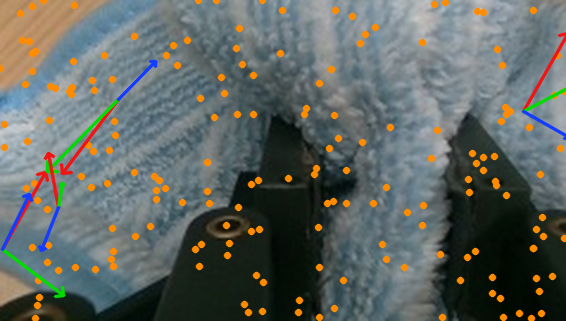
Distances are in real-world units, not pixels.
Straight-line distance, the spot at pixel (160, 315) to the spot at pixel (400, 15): 0.060 m.
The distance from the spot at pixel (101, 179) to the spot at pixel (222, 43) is 0.051 m.
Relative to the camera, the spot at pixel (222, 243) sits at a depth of 0.070 m.
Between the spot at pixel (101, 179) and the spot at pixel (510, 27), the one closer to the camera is the spot at pixel (510, 27).
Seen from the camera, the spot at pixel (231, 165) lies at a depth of 0.113 m.
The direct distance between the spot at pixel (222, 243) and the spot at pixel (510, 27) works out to 0.066 m.
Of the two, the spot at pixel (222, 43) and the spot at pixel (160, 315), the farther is the spot at pixel (222, 43).
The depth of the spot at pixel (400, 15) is 0.086 m.
